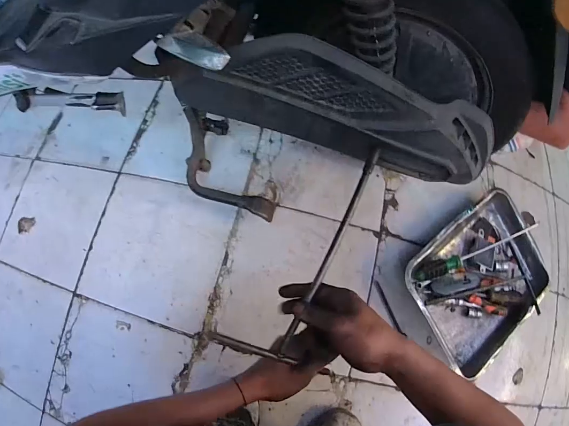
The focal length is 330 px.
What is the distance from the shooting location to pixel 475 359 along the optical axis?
0.572 m

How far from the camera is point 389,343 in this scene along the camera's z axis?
31.4 centimetres

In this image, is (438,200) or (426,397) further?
(438,200)

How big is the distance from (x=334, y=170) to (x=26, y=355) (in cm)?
81.8

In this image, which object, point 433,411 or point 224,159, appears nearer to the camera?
point 433,411

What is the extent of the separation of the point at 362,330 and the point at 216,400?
0.191 metres

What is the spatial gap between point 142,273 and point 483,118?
2.172 ft

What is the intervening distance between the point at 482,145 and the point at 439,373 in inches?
11.93

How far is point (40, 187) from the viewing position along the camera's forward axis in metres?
0.673

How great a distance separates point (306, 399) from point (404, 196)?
476 millimetres

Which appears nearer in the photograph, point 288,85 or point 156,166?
point 288,85

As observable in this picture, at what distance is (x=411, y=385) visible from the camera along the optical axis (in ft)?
1.012

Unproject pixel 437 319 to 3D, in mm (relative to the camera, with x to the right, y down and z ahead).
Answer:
(335, 209, 621)

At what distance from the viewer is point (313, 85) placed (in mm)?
354

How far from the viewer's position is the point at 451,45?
37.1 cm

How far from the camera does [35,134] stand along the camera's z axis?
725 millimetres

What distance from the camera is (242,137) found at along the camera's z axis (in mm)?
741

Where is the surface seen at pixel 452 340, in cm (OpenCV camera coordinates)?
(37.4, 25.0, 60.0)

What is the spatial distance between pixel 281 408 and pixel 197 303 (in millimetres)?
264

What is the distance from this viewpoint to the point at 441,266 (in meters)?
0.619

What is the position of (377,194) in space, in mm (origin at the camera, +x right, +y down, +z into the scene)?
(207, -45, 707)
